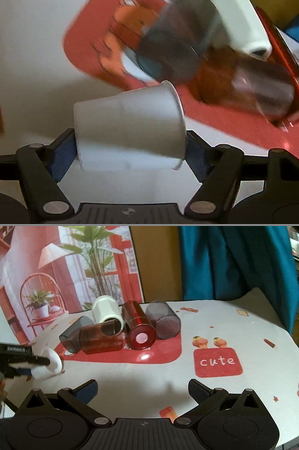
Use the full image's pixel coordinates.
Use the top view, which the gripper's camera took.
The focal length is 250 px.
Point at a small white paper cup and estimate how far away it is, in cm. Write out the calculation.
Location: (130, 126)
Opposite edges: (74, 128), (185, 125)
Span in pixels = sqrt((185 - 74)**2 + (128 - 125)**2) = 111 px
Actual span ~ 6.2 cm
Depth = focal length * actual span / span in pixels = 250 * 6.2 / 111 = 14.0 cm
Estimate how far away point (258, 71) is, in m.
0.23
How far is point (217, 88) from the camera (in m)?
0.23
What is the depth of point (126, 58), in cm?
25.9
